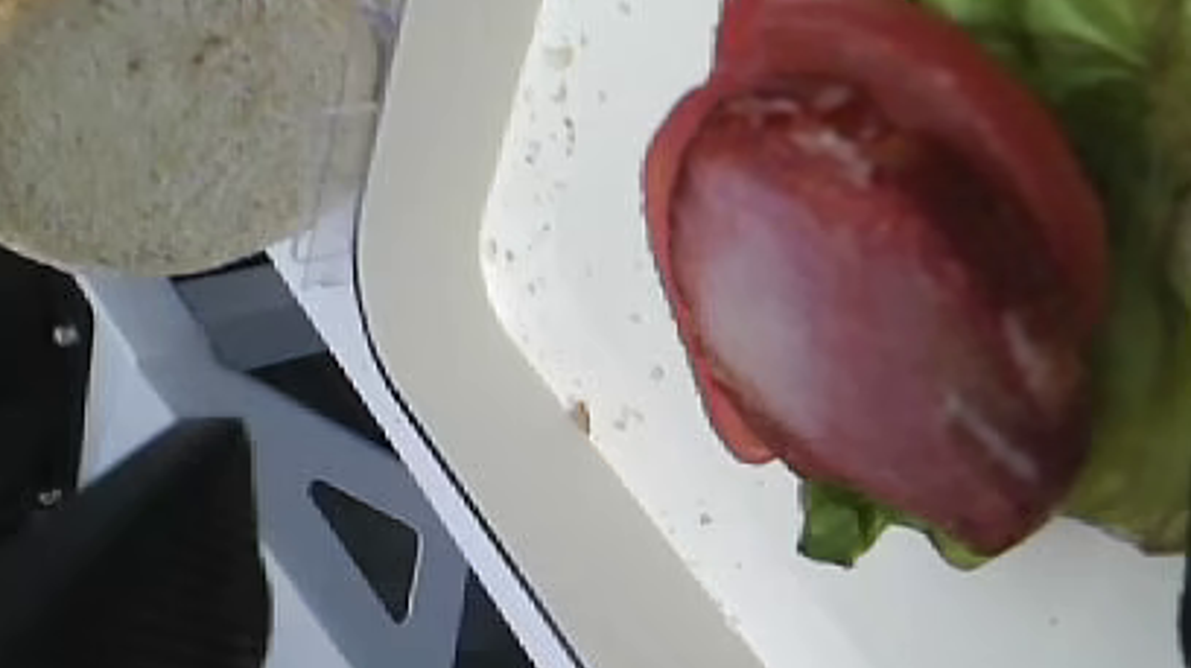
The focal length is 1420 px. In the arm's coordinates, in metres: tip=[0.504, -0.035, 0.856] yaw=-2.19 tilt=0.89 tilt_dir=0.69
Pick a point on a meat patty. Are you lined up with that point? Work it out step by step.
Meat patty: at (880, 316)
Going straight down, the gripper lands at: (935, 455)
Error right in the picture ≈ -0.006 m
Error up in the picture ≈ 0.012 m
Picture right, in the arm's axes = (cos(yaw), sin(yaw)) = (cos(-2.19), sin(-2.19)) = (-0.580, -0.814)
Picture up, in the arm's axes = (-sin(yaw), cos(yaw)) = (0.814, -0.580)
Move = error right · picture right + error up · picture up = -0.006 · (-0.580, -0.814) + 0.012 · (0.814, -0.580) = (0.013, -0.002) m
New position = tip + move = (0.504, -0.035) + (0.013, -0.002) = (0.517, -0.037) m
Distance to move = √(0.013² + (-0.002)²) = 0.013 m
Lined up (within 0.02 m)? 0.013 < 0.02, so yes
